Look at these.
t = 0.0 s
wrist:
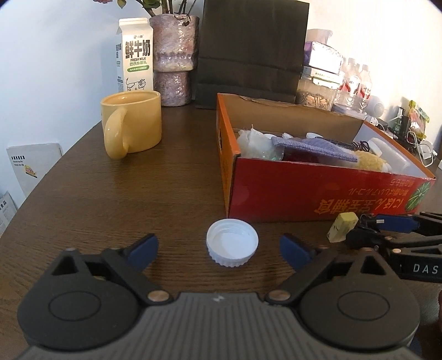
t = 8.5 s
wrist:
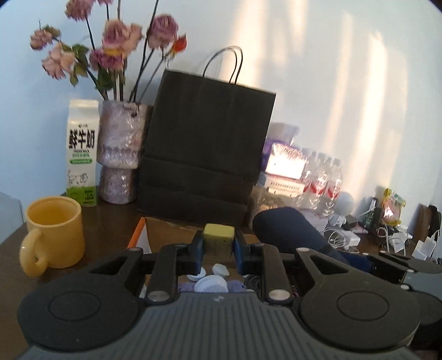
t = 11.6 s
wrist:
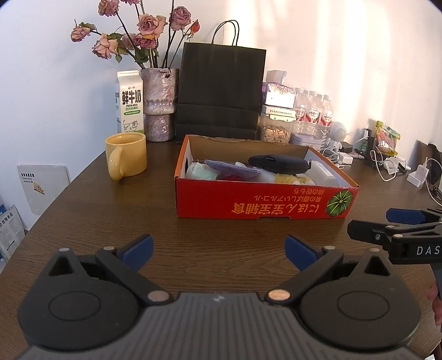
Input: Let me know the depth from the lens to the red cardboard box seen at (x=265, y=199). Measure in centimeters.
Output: 31.5 centimetres
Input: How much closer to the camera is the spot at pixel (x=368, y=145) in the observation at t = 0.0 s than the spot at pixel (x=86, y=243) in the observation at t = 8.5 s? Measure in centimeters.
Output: 5.2 centimetres
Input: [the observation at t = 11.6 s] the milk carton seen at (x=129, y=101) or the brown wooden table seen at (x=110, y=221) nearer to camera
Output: The brown wooden table
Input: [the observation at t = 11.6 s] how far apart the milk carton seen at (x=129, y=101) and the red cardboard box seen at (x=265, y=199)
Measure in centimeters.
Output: 47.2 centimetres
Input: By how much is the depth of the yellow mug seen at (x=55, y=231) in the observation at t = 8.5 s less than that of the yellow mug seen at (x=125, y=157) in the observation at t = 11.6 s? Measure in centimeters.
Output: 20.0 centimetres
